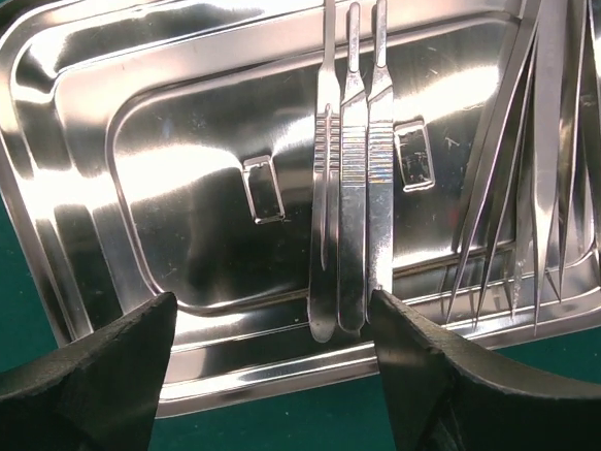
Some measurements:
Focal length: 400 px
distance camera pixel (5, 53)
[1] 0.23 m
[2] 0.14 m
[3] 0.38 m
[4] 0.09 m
2
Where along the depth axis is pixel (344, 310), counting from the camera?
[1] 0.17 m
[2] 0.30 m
1
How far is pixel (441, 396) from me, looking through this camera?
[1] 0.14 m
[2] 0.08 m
2
